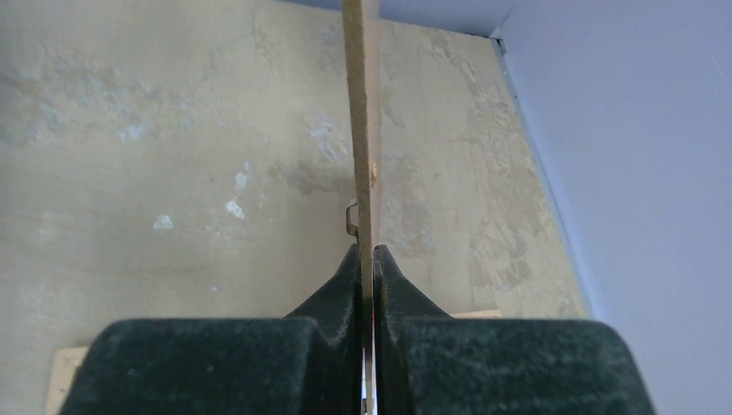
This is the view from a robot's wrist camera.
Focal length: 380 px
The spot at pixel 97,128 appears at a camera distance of 38.8 centimetres.
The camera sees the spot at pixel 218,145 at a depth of 42.5 centimetres.
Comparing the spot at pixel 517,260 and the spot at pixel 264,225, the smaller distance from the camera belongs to the spot at pixel 264,225.
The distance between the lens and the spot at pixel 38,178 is 35.2 centimetres.
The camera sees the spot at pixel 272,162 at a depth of 44.0 centimetres.
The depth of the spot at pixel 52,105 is 38.1 centimetres.
